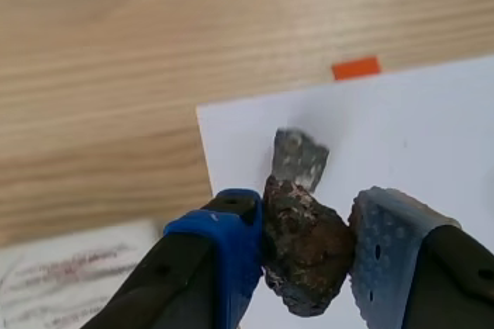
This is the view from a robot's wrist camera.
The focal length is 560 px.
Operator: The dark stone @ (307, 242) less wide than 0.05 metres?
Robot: yes
